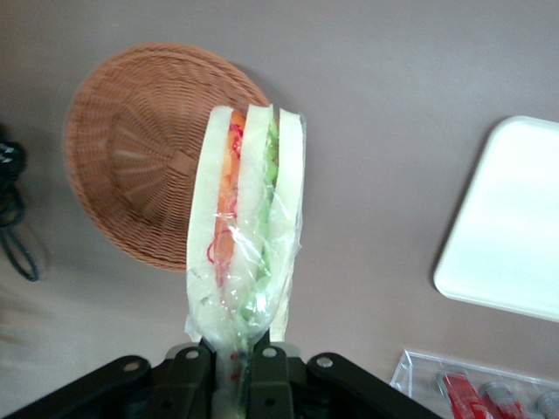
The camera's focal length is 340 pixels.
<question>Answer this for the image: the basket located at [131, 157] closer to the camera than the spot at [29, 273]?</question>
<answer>Yes.</answer>
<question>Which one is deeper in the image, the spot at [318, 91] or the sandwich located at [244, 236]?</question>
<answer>The spot at [318, 91] lies farther out.</answer>
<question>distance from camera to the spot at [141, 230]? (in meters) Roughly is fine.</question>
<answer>0.50 m or so.</answer>
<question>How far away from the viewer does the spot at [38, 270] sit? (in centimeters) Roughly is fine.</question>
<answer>Somewhere near 57 cm.</answer>
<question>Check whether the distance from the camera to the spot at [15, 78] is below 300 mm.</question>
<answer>No.</answer>
